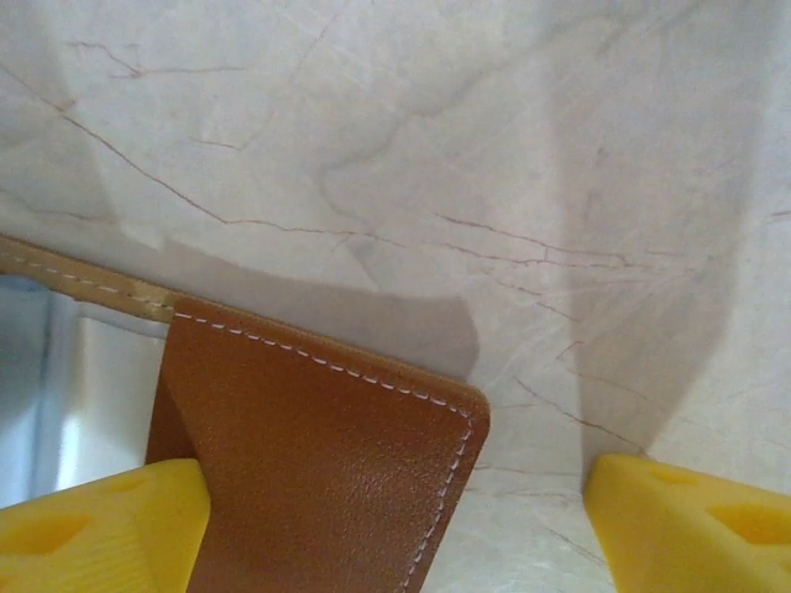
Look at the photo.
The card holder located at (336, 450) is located 1.6 cm from the end effector's fingertips.
